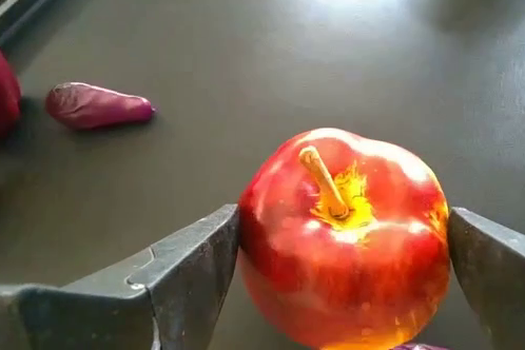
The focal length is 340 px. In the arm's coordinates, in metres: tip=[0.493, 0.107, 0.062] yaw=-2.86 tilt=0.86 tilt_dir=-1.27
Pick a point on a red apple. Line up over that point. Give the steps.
Red apple: at (343, 235)
Where the gripper would land: (345, 223)
Error right in the picture ≈ -0.002 m
Error up in the picture ≈ -0.009 m
Picture right, in the arm's axes = (cos(yaw), sin(yaw)) = (cos(-2.86), sin(-2.86)) = (-0.961, -0.278)
Picture up, in the arm's axes = (-sin(yaw), cos(yaw)) = (0.278, -0.961)
Move = error right × picture right + error up × picture up = -0.002 × (-0.961, -0.278) + (-0.009) × (0.278, -0.961) = (-0.001, 0.009) m
Target = tip + move = (0.493, 0.107) + (-0.001, 0.009) = (0.492, 0.116) m
Distance to move = √((-0.001)² + 0.009²) = 0.009 m
Lined up before the move (within 0.02 m)? 0.009 < 0.02, so yes
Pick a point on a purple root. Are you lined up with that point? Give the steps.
Purple root: at (98, 105)
Where the gripper would land: (345, 223)
Error right in the picture ≈ -0.136 m
Error up in the picture ≈ 0.088 m
Picture right, in the arm's axes = (cos(yaw), sin(yaw)) = (cos(-2.86), sin(-2.86)) = (-0.961, -0.278)
Picture up, in the arm's axes = (-sin(yaw), cos(yaw)) = (0.278, -0.961)
Move = error right × picture right + error up × picture up = -0.136 × (-0.961, -0.278) + 0.088 × (0.278, -0.961) = (0.155, -0.047) m
Target = tip + move = (0.493, 0.107) + (0.155, -0.047) = (0.648, 0.060) m
Distance to move = √(0.155² + (-0.047)²) = 0.162 m
Lined up (within 0.02 m)? 0.162 ≥ 0.02, so no
